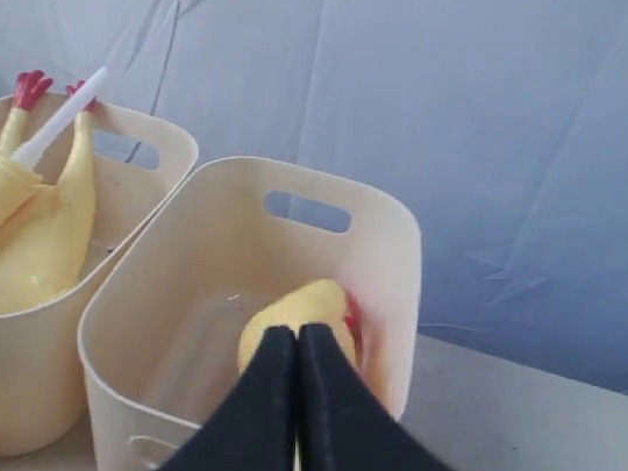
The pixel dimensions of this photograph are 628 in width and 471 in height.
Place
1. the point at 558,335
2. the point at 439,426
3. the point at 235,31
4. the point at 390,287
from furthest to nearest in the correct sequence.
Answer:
the point at 558,335 → the point at 235,31 → the point at 439,426 → the point at 390,287

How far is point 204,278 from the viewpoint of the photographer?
1.671 feet

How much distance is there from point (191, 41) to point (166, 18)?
33 mm

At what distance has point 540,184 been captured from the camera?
57.4cm

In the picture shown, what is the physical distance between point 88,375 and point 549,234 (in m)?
0.48

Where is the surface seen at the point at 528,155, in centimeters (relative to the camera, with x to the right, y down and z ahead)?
(20.6, -7.7, 55.8)

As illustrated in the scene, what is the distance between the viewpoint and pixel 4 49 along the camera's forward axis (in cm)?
67.8

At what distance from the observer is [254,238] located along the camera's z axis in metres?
0.51

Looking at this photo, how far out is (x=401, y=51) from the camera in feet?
1.74

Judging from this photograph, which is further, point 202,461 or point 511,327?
point 511,327

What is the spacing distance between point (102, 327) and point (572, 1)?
1.410ft

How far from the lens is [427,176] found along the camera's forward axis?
60.2cm

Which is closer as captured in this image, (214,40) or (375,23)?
(375,23)

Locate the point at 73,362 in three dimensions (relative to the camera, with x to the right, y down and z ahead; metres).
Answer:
(-0.146, 0.077, 0.350)

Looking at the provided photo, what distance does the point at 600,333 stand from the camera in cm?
65.3

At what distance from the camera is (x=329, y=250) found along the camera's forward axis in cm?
50.2

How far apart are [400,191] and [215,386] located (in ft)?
0.95

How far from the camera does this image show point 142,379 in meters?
0.42

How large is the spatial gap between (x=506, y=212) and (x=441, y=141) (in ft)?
0.34

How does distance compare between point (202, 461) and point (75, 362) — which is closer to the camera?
point (202, 461)

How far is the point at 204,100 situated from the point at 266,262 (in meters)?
0.22

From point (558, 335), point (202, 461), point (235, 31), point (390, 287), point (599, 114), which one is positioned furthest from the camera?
point (558, 335)

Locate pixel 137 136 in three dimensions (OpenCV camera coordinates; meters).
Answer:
(-0.155, -0.087, 0.499)
